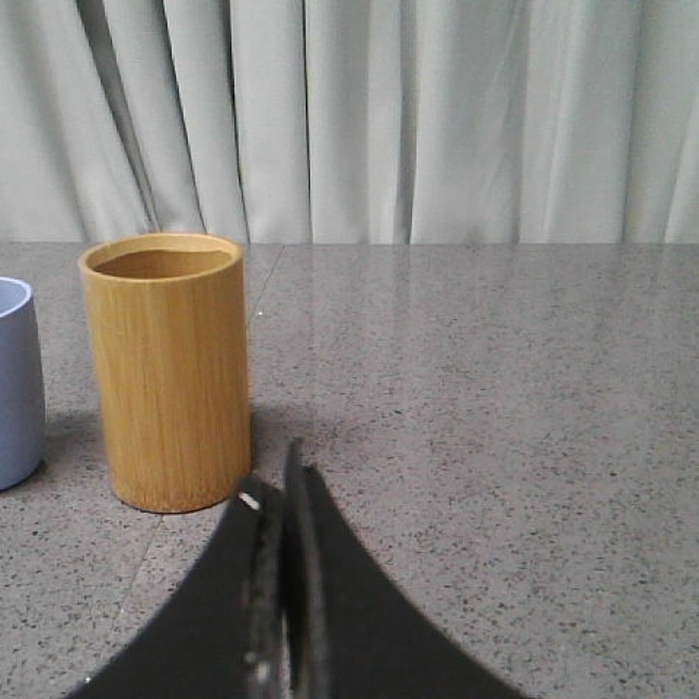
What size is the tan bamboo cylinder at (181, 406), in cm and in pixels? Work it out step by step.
True size ≈ 15.1 cm
Opposite edges: (157, 234), (196, 509)
Size in pixels = √((196 - 157)² + (509 - 234)²) = 278 px
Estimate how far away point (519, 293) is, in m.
0.637
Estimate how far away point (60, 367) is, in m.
0.545
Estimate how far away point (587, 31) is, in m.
0.670
